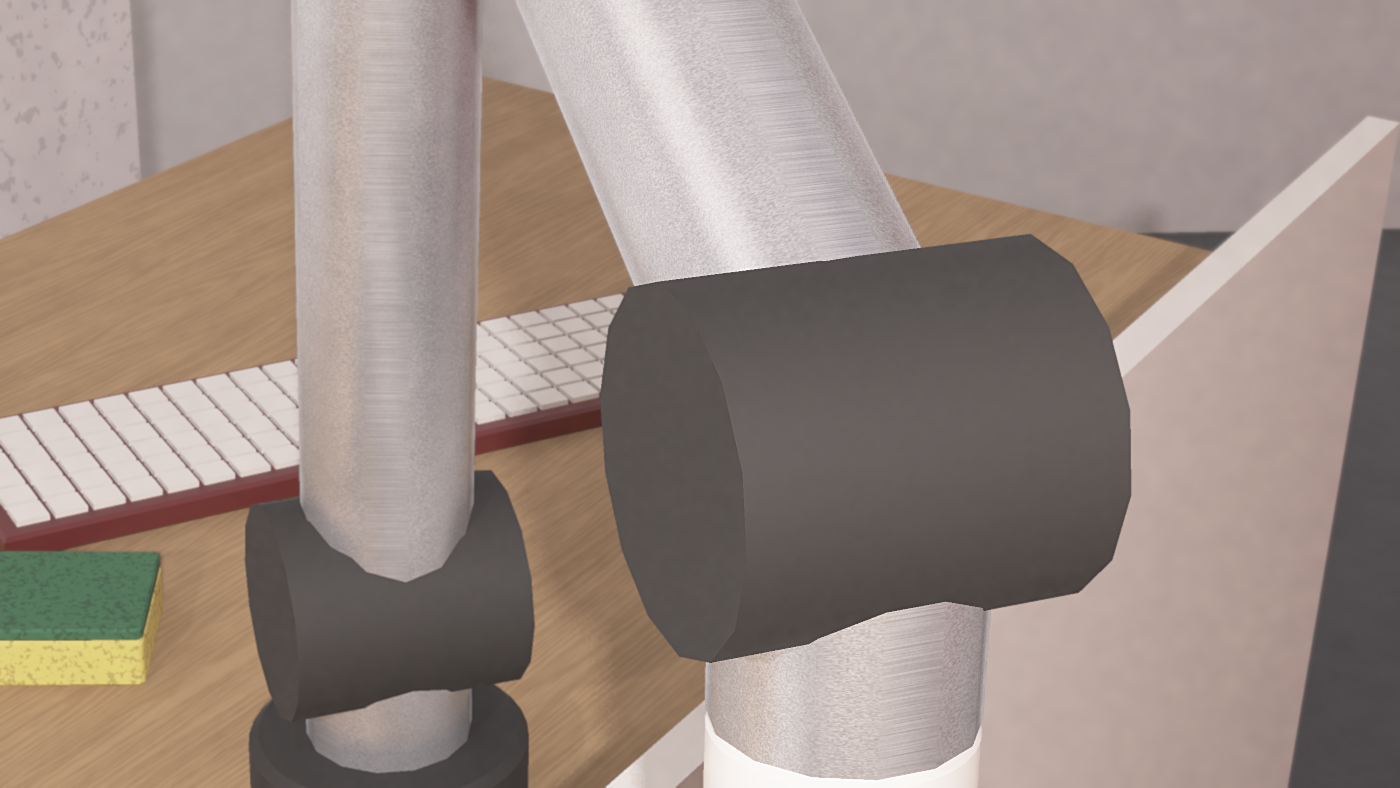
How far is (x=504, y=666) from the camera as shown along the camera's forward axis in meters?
0.992

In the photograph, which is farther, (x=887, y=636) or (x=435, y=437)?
(x=435, y=437)

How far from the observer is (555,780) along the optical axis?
1062 millimetres

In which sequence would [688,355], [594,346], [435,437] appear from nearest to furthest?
[688,355]
[435,437]
[594,346]

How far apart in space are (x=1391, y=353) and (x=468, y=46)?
312.5 centimetres

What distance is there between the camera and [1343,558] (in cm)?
321.2

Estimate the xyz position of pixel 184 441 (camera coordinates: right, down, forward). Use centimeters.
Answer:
(-26.5, 2.4, 129.2)

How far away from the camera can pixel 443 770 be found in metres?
1.004

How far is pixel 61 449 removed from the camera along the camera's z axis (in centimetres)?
127.9

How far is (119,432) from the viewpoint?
1.301 metres

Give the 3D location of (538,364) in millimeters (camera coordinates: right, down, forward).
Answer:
(-89, -16, 1392)

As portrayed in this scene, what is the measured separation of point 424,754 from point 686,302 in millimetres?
499

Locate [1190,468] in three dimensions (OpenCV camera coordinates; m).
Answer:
(0.261, 0.040, 1.336)

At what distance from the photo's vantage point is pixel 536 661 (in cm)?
114.6

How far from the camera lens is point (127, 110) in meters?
2.092

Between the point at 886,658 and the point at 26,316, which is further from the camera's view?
the point at 26,316

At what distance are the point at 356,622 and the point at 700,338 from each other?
45.0cm

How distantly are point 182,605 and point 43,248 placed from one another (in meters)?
0.452

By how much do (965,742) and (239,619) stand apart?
0.642 metres

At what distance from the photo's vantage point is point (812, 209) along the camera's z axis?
57.9 centimetres

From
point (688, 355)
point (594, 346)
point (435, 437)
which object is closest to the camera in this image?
point (688, 355)

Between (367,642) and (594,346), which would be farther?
(594,346)

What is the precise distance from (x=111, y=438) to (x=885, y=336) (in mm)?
821
